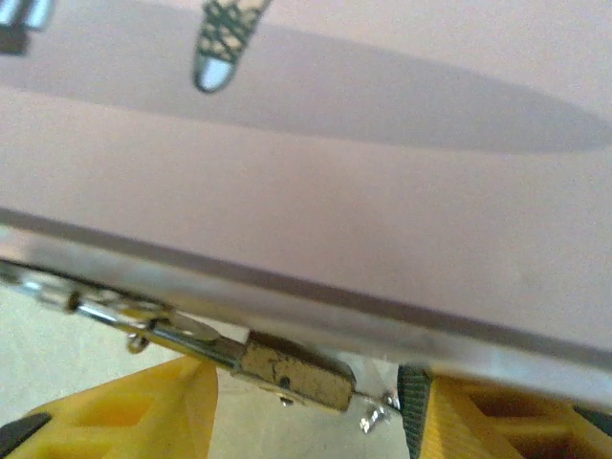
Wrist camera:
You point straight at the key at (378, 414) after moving 0.020 m right and 0.021 m down.
